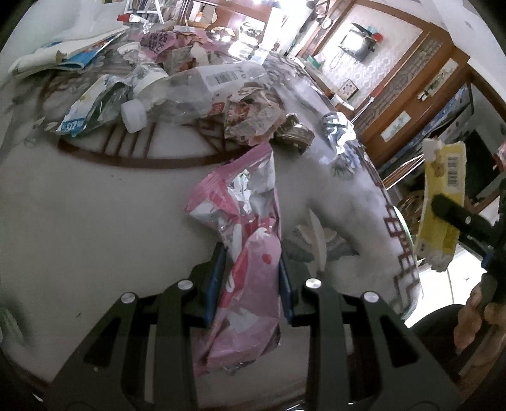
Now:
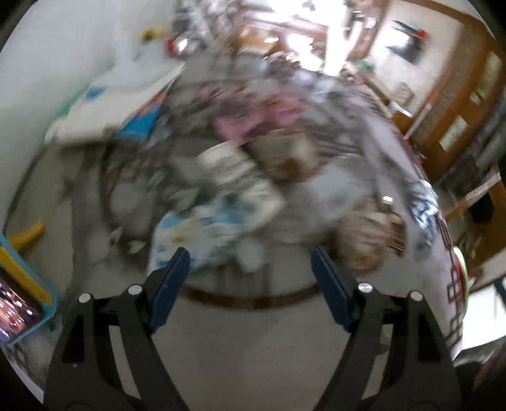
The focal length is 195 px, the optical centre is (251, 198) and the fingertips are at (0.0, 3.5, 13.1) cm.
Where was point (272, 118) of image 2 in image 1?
[184, 43]
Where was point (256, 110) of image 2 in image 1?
[173, 37]
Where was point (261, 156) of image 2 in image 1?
[168, 66]
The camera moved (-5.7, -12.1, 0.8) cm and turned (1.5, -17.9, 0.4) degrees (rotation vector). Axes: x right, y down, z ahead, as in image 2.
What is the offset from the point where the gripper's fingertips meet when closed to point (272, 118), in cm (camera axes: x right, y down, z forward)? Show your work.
Match in image 1: (184, 43)
Lens distortion: too large to triangulate
Depth by eye ≈ 22.4 cm
Right of the camera ≈ 2.6 cm
Down from the camera ≈ -9.8 cm
Offset = (right, down, depth) - fingertips = (2.6, -9.8, 22.4) - (0.0, 3.5, 13.1) = (2.6, -13.3, 9.3) cm
Between the fingers? no
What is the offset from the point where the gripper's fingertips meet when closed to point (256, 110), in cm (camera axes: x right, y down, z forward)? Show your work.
Match in image 1: (173, 37)
Lens distortion: too large to triangulate
Depth by eye ≈ 21.2 cm
Right of the camera ≈ 0.5 cm
Down from the camera ≈ -10.4 cm
Offset = (right, down, depth) - fingertips = (0.5, -10.4, 21.2) - (0.0, 3.5, 13.1) = (0.5, -13.9, 8.1) cm
Between the fingers? no
